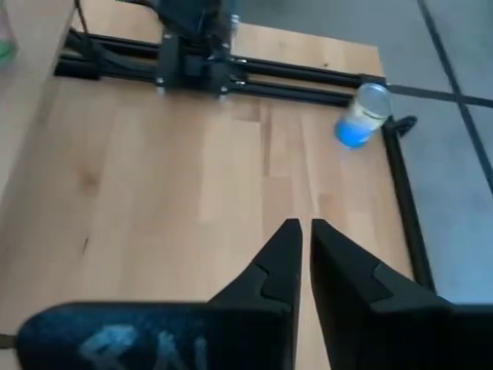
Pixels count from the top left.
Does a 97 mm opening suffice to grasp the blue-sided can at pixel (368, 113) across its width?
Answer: yep
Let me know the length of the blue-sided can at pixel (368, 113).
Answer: 113 mm
